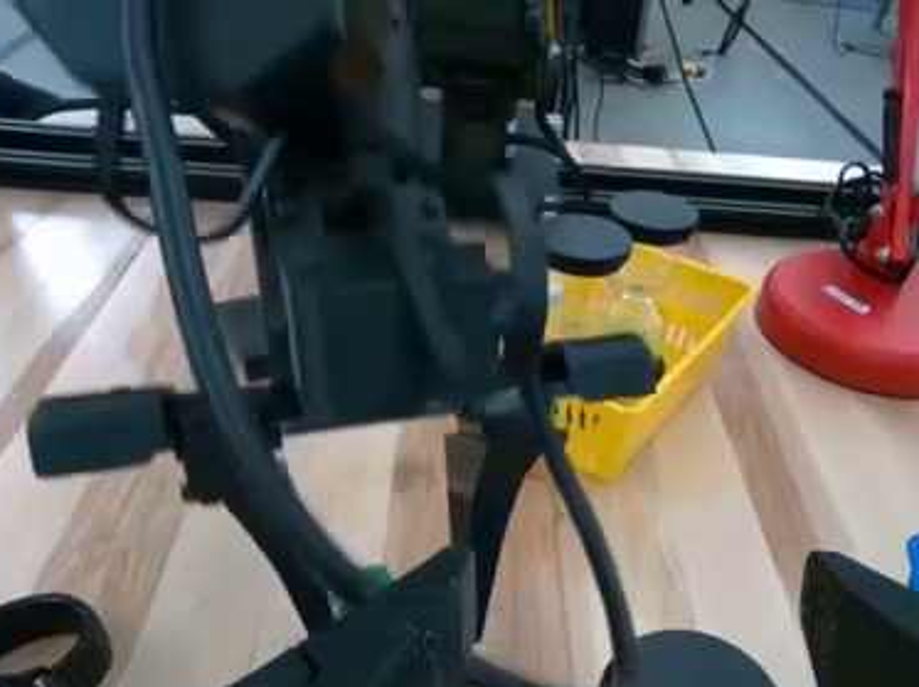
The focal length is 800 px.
Approach-axis distance from fingertips to the yellow basket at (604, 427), please. (in cm)
25.4 cm
